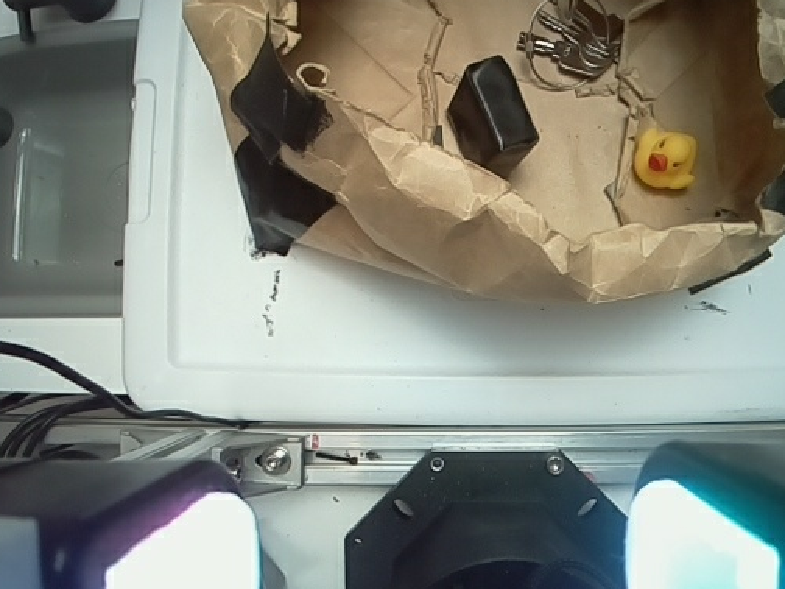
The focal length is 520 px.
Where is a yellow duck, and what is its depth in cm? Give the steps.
Position in the image: (665, 153)
Opposite edges: (636, 157), (693, 162)
Size in the image = sqrt((693 - 636)^2 + (162 - 157)^2) = 57 px
Real size ≈ 2.9 cm
Distance = focal length * real size / size in the image = 520 * 2.9 / 57 = 26.5 cm
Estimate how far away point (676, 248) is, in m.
0.188
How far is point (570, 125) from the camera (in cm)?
28.9
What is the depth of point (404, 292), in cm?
28.5
